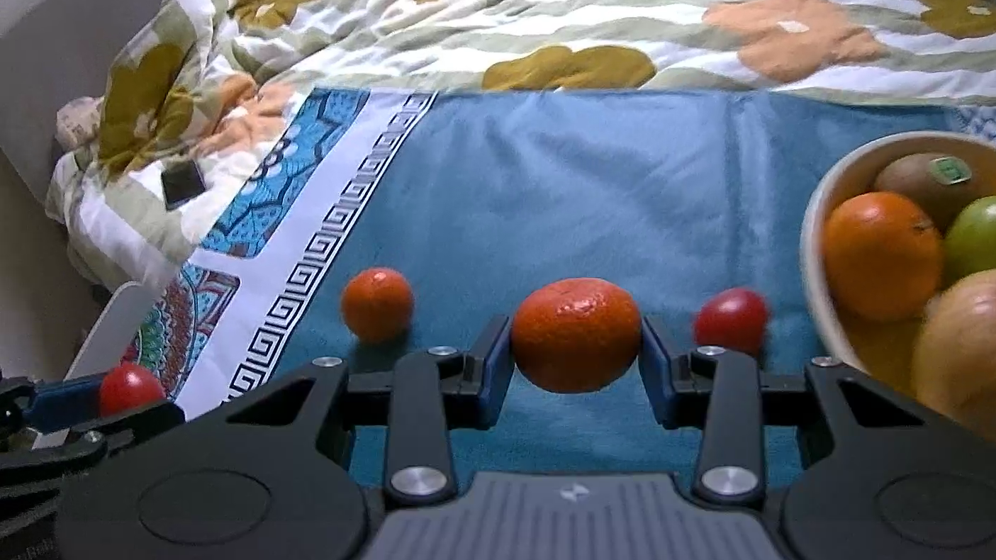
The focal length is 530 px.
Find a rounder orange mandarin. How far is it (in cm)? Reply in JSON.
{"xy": [574, 334], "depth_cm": 11.8}
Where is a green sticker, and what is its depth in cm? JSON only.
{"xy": [948, 171], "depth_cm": 21.2}
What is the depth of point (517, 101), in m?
0.379
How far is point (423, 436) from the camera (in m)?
0.068
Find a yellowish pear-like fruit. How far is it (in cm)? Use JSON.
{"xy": [992, 360], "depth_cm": 12.7}
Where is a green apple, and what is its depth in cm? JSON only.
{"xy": [992, 232], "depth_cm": 17.3}
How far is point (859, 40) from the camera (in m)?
0.717
